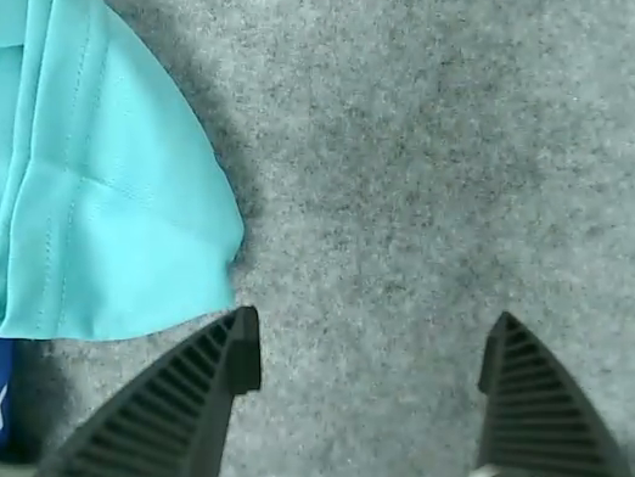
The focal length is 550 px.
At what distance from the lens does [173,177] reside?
0.173 m

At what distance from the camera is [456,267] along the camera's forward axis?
213 millimetres

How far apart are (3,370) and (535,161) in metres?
0.206

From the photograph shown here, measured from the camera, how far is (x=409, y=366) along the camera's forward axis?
212 mm

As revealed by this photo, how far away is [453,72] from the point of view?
210mm

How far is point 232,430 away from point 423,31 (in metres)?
0.167

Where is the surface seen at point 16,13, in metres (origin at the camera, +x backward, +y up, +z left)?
(-0.155, 0.065, 0.087)

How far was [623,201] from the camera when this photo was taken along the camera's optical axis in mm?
217

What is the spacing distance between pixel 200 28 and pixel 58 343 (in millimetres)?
128

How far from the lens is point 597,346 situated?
0.716 ft

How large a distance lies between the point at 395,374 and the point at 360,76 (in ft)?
0.373

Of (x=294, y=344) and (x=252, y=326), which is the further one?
(x=294, y=344)

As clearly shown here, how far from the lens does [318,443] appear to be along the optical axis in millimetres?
211

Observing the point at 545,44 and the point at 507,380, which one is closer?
the point at 507,380

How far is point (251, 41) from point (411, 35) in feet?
0.197

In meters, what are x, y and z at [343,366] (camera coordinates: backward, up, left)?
(-0.210, -0.049, -0.010)

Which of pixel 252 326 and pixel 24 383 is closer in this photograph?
pixel 252 326

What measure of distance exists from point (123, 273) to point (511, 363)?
123 mm

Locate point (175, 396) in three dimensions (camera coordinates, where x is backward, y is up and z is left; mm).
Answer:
(-100, -29, 26)

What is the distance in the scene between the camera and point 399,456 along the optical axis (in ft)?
0.700

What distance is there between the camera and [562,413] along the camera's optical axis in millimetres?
94
